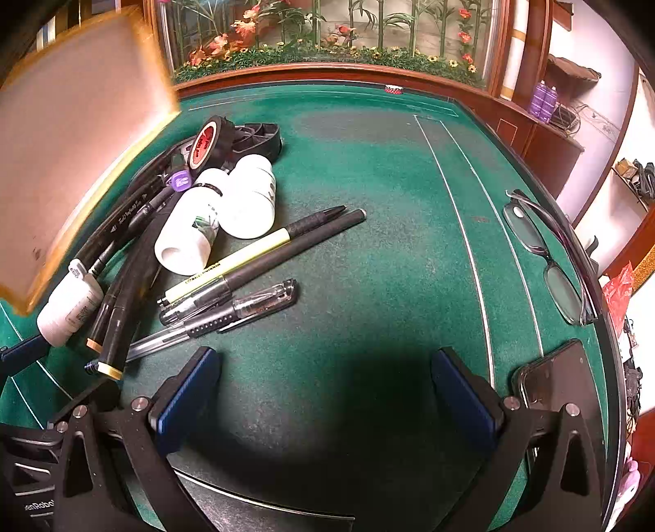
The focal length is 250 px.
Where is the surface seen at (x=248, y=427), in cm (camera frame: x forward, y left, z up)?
(8.8, 3.2, -6.4)

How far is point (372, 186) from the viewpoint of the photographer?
0.185 meters

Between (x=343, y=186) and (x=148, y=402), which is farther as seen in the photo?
(x=343, y=186)

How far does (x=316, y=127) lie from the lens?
0.264 m

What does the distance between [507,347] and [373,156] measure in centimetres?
19.6

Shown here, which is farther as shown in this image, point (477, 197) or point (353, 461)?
point (477, 197)

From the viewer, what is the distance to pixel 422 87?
85.2 centimetres

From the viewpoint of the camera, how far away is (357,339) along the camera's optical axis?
0.113 meters

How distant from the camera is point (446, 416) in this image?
8.9 centimetres

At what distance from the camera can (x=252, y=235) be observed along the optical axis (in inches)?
5.77

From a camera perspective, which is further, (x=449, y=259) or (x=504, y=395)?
(x=449, y=259)

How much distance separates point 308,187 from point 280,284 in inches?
3.62

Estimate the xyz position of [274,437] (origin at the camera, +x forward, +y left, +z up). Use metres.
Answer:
(0.087, 0.021, -0.066)

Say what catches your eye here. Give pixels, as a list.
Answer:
- dark phone (561, 377)
- black tape roll (211, 141)

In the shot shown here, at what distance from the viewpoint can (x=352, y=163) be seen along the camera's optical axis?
0.685 feet

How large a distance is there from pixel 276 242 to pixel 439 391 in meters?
0.114

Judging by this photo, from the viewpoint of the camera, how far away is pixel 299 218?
162 millimetres

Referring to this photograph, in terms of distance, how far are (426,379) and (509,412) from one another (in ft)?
0.153
